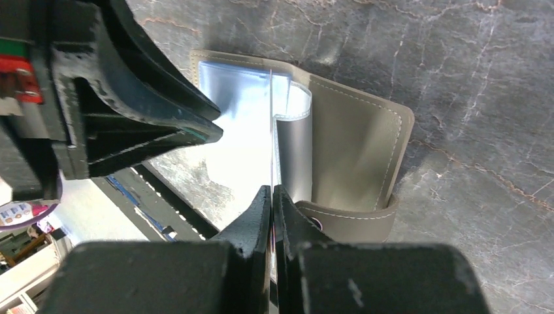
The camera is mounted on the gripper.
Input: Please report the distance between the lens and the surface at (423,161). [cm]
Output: approximately 14.8 centimetres
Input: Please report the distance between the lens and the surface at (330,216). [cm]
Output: approximately 14.8 centimetres
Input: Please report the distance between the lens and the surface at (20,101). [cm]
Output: approximately 8.1 centimetres
